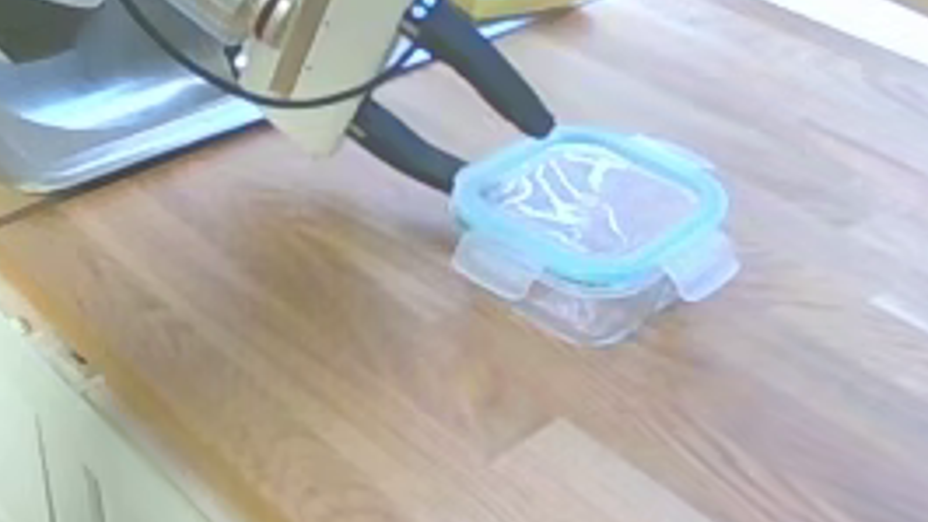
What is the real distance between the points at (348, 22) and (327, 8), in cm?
1.4
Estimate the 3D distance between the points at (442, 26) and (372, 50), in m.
0.045
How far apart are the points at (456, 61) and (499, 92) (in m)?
0.028
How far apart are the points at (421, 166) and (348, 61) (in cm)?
8.5
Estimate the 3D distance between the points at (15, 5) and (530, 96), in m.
0.275
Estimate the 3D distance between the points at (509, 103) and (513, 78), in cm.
1.6
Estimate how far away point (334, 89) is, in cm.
81.4
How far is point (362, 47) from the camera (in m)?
0.774
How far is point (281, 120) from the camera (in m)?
0.865
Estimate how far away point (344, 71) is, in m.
0.797
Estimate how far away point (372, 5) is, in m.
0.745
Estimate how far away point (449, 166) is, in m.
0.829
